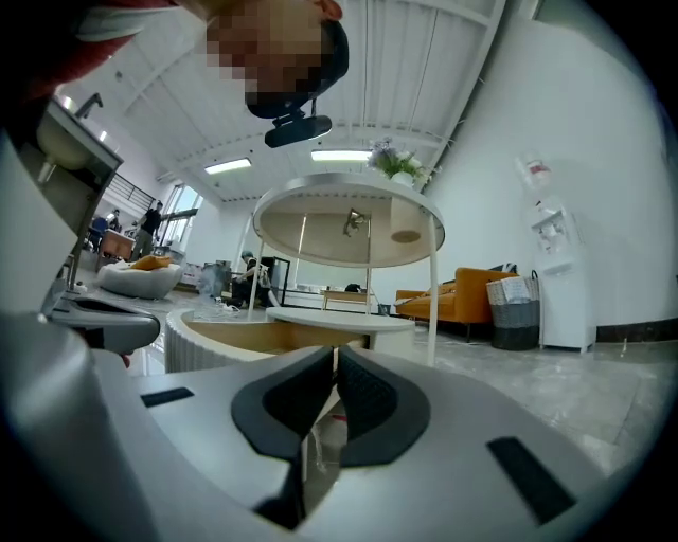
Q1. how far away is the spot at [301, 273] from the orange sofa at [466, 291]
A1. That's roughly 3.4 m.

Q2. ok so the spot at [270, 233] and the spot at [306, 146], which one is further away from the camera in this shot
A2. The spot at [306, 146] is more distant.

Q3. Depth of the orange sofa at [466, 291] from the viewer?
A3. 1.0 m from the camera.

Q4. What is the distance between the camera and the spot at [263, 289]?
A4. 2.5 m or so.

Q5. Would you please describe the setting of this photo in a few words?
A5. A large indoor room with white walls

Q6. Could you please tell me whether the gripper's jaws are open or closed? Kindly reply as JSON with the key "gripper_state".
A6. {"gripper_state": "closed"}

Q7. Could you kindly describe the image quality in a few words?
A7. Wide fisheye view with dark corners

